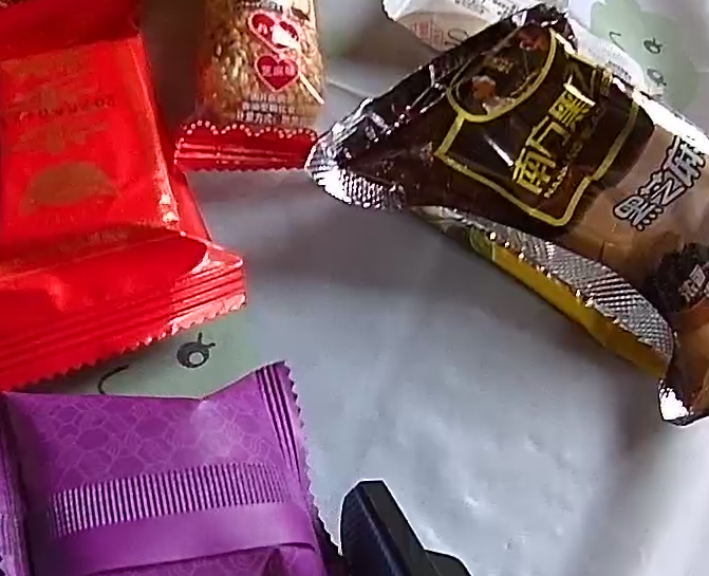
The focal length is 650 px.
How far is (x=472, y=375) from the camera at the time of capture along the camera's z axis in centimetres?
15.0

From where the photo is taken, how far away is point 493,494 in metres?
0.141

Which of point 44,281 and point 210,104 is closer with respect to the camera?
point 44,281

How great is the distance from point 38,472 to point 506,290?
0.115 m

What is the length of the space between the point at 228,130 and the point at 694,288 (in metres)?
0.120

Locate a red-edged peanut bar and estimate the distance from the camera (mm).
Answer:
(265, 5), 150 mm

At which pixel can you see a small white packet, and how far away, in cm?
(455, 5), 17.4 cm

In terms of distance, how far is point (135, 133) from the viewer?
140 millimetres

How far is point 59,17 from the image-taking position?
15.6 cm

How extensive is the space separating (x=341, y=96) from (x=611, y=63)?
87 millimetres

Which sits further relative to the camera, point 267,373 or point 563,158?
point 563,158

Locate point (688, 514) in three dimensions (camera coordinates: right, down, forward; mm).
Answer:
(91, 55, 147)

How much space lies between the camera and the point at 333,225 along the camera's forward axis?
15.8cm

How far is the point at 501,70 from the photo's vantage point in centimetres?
13.7

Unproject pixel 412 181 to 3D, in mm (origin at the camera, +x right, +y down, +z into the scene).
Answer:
(13, -23, 143)

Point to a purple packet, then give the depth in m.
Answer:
(160, 518), 0.088 m

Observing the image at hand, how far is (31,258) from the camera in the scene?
0.125m

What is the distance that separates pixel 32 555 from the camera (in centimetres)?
8.6

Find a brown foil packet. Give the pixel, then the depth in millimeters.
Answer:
[572,174], 142 millimeters

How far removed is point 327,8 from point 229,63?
57 millimetres

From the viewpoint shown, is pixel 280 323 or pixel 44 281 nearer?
pixel 44 281

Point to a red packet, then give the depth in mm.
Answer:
(64, 174), 131 mm
